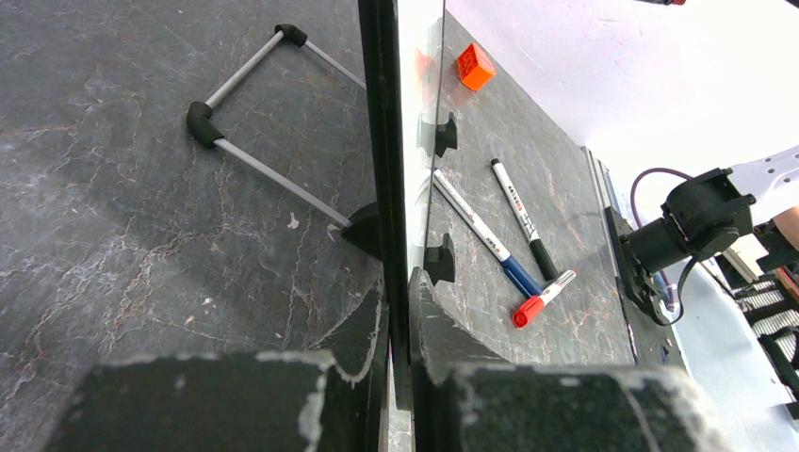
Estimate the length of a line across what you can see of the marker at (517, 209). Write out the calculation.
Real size ≈ 13.7 cm
Edges: (492, 160), (553, 279)
Apparent size = √((553 − 492)² + (279 − 160)²) = 134 px
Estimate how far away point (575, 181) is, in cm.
62.2
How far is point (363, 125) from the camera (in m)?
0.314
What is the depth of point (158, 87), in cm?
20.7
